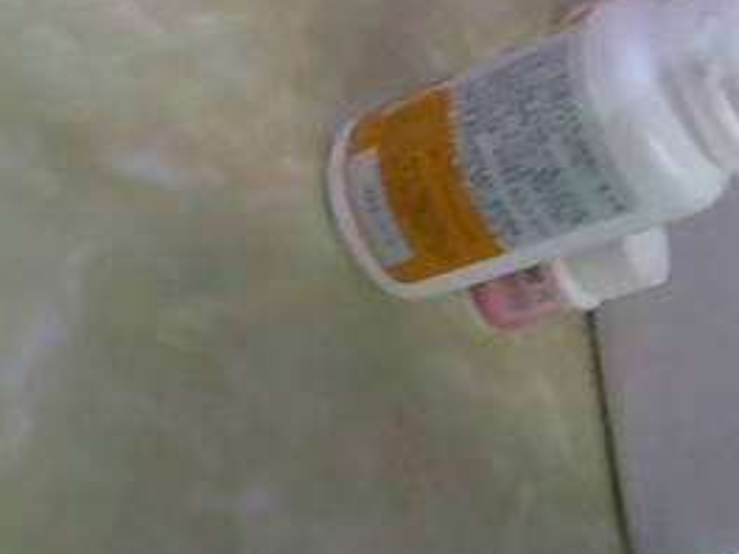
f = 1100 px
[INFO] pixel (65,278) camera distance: 202 mm
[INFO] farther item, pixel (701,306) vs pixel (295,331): Pixel (701,306)
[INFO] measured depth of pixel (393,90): 296 mm
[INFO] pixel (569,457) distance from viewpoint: 319 mm
